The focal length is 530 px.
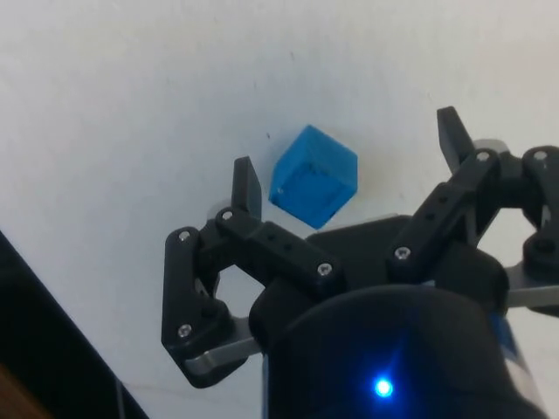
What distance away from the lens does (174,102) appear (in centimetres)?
41.8

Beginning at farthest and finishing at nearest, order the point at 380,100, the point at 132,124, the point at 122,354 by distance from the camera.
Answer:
the point at 122,354 → the point at 132,124 → the point at 380,100

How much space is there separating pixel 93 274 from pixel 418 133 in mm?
356

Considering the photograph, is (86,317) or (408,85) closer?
(408,85)

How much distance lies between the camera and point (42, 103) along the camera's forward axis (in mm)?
430

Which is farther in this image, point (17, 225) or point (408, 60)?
point (17, 225)

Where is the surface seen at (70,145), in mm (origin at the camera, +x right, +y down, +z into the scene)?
(-179, -62, 453)

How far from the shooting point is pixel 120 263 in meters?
0.541

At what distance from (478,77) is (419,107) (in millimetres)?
45

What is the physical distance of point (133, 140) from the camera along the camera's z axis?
44.4 centimetres

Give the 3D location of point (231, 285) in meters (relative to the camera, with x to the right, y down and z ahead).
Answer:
(-0.051, 0.069, 0.547)

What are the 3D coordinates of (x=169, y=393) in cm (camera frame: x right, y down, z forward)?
(-14.5, 22.5, 69.0)

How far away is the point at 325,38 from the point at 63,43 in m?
0.193

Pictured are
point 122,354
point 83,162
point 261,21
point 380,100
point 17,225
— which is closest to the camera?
point 261,21

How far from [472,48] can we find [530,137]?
0.292 feet

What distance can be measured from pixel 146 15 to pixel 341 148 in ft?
0.571

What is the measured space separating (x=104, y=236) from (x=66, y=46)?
19.1cm

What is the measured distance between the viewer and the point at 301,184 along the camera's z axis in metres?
0.394

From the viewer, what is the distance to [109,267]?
21.52 inches

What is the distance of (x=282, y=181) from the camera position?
40.0 centimetres

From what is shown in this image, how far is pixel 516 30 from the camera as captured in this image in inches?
14.12

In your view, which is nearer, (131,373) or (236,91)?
(236,91)

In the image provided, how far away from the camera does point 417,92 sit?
1.290 ft
